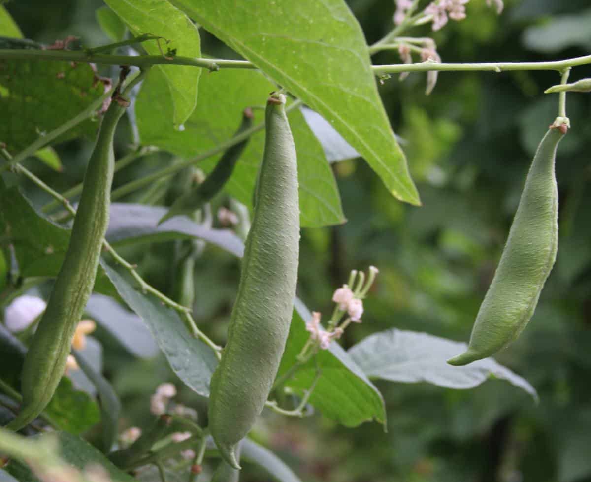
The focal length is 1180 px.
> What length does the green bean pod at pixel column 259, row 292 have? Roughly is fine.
11 centimetres.
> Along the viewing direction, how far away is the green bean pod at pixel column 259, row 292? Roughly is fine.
36 centimetres.
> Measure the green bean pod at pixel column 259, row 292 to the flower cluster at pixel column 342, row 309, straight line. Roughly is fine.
9 centimetres.
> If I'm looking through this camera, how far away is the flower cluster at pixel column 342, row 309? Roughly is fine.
45 centimetres.
